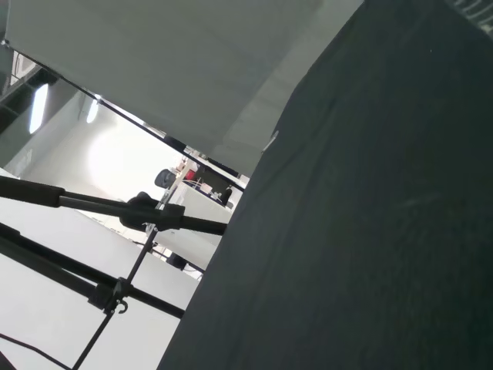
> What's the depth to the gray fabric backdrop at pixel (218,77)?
1772 millimetres.
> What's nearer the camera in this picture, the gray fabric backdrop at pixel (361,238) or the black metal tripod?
The gray fabric backdrop.
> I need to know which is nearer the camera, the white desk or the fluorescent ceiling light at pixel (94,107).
The white desk.
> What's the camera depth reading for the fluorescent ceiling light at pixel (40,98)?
6891 millimetres.
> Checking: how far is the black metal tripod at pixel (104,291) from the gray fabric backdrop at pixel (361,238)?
602 millimetres.
